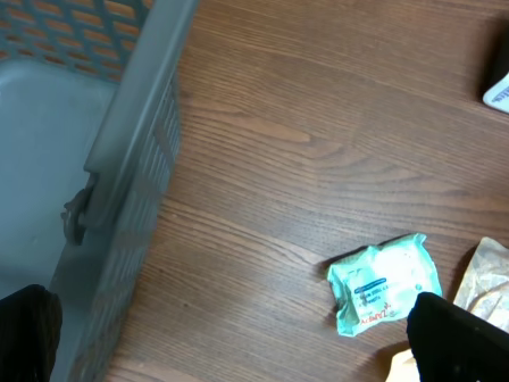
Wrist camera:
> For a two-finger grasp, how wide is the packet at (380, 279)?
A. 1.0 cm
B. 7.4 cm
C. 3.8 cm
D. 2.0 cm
B
